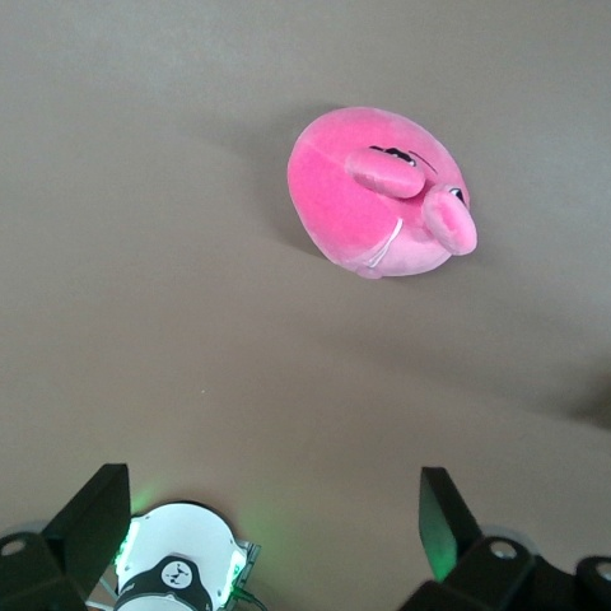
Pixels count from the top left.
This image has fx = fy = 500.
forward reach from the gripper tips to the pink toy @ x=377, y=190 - 235mm.
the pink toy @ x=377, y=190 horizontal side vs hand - Right.
